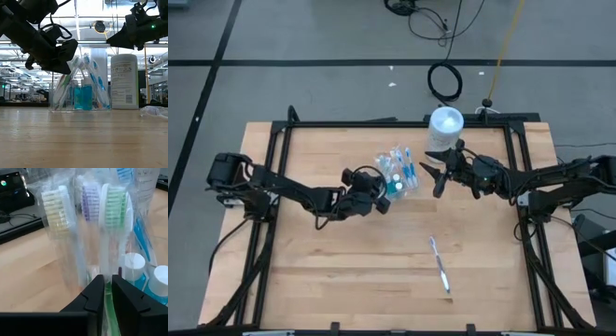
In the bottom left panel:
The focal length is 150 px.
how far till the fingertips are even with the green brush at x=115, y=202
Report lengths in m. 0.007 metres
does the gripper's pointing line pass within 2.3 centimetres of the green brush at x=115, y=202 no
